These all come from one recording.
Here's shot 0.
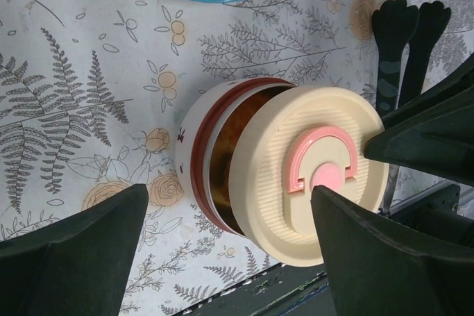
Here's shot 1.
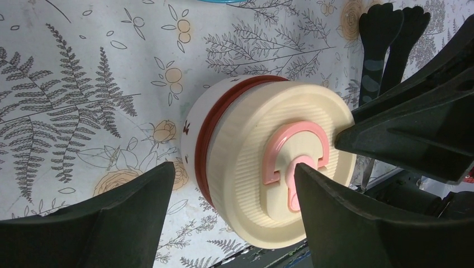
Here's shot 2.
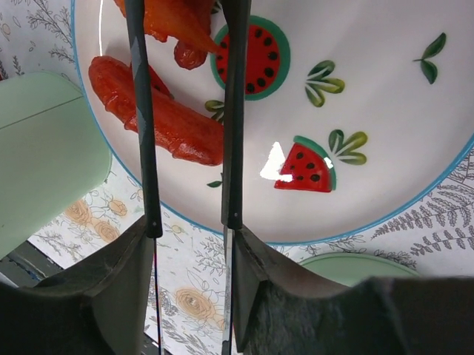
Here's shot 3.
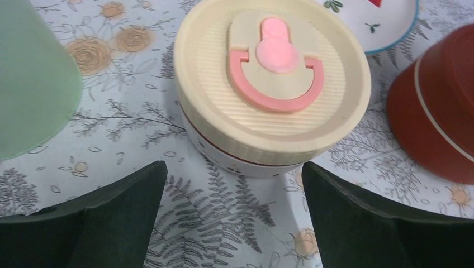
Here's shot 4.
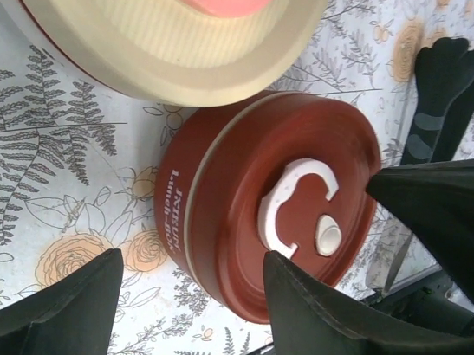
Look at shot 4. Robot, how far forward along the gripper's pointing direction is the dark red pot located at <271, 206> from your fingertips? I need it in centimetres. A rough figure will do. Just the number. 2
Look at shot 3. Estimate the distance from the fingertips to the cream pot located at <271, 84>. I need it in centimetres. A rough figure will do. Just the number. 6
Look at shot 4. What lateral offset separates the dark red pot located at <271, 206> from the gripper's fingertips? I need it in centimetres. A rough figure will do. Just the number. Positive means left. -3
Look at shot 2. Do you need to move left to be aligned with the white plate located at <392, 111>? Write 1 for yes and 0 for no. 0
